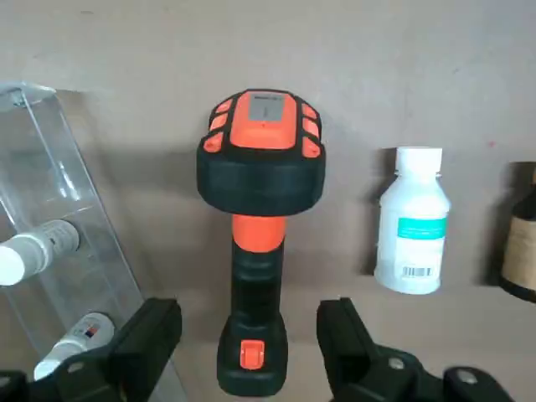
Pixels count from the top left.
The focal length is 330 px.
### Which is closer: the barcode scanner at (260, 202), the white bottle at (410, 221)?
the barcode scanner

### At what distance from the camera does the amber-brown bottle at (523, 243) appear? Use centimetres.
22.9 centimetres

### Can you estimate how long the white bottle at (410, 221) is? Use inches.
3.9 inches

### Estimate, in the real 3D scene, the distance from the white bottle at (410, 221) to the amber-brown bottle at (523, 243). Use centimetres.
9.1 centimetres

